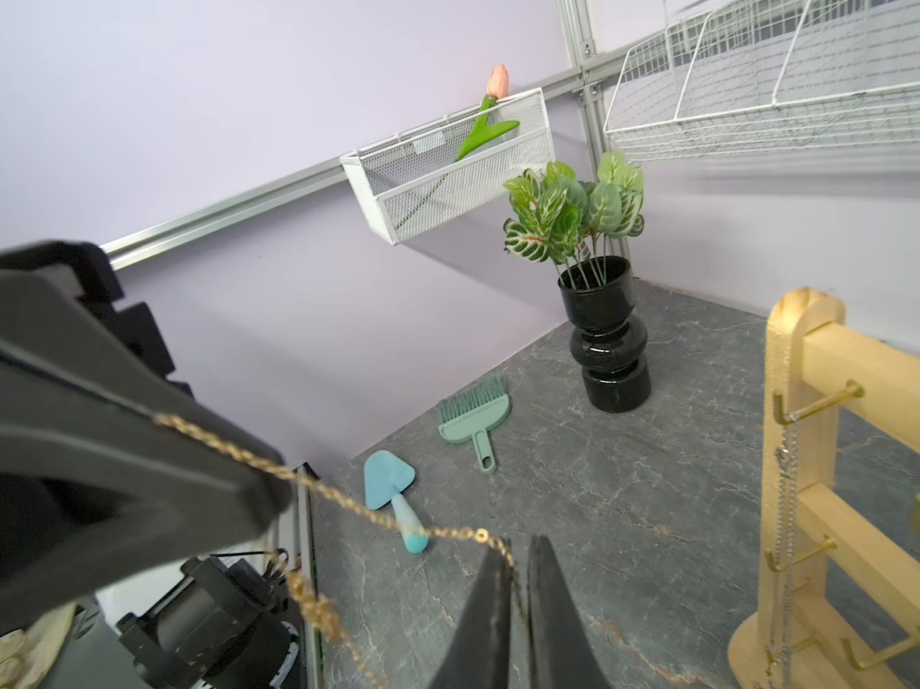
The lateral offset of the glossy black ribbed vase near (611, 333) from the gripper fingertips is 12 centimetres right.
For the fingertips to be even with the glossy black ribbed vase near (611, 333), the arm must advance 38 centimetres.
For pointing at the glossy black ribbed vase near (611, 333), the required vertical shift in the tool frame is down.
